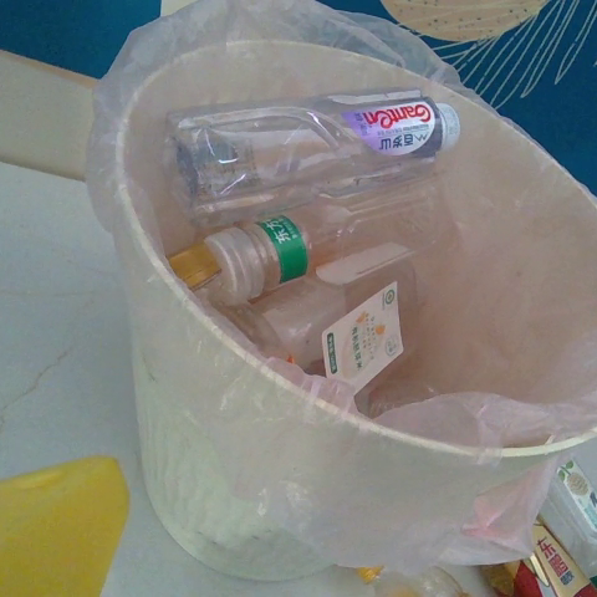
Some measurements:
A lid slides in horizontally and hides the bottle seen at (x=234, y=152) only after hiding the white cap seen at (x=450, y=123). From which side of the image does it enter: right or left?
1. left
2. right

2.

To carry the bottle seen at (x=234, y=152) over to the white cap seen at (x=450, y=123), should the arm head toward the left side of the frame?
1. no
2. yes

1.

